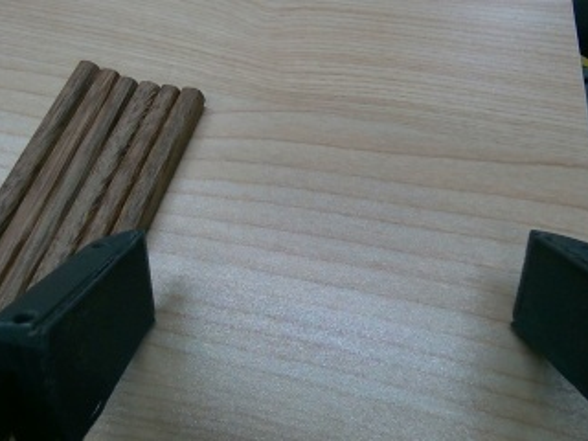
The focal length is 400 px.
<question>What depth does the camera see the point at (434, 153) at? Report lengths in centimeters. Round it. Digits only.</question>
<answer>12</answer>
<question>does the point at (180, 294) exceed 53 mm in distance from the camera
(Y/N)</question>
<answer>Y</answer>
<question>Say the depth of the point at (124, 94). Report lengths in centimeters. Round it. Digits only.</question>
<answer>12</answer>
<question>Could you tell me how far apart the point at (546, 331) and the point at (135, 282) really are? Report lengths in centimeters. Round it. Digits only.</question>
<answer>8</answer>
